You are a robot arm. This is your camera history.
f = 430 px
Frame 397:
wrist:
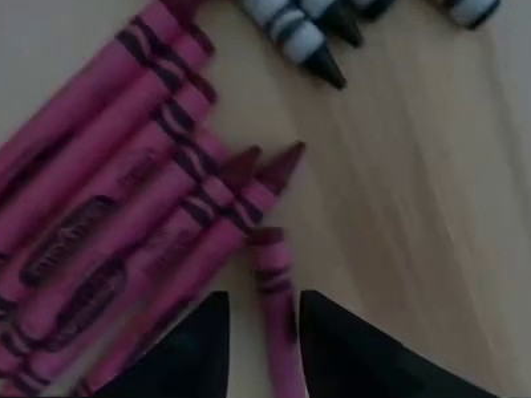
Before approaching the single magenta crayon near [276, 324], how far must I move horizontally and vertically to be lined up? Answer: 0.1 inches right, then 0.2 inches down
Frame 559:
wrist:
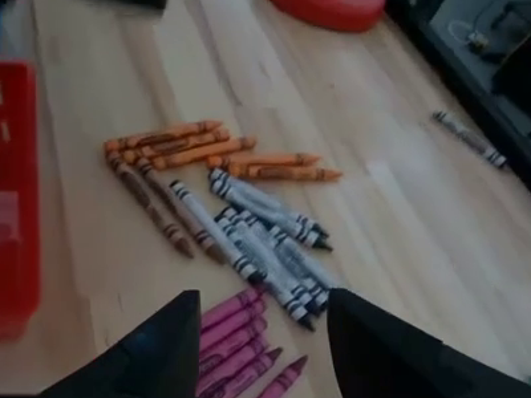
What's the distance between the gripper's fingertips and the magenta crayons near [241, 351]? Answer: Approx. 5.2 inches
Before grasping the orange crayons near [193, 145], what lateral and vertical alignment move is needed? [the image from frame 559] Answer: 1.4 inches left, then 0.3 inches up
